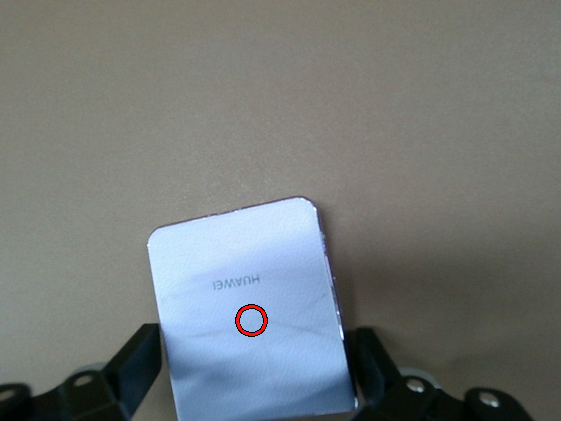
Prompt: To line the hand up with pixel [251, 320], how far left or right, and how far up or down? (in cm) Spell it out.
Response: Zero centimetres left; two centimetres up.

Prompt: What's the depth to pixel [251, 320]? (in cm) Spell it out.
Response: Fourteen centimetres.

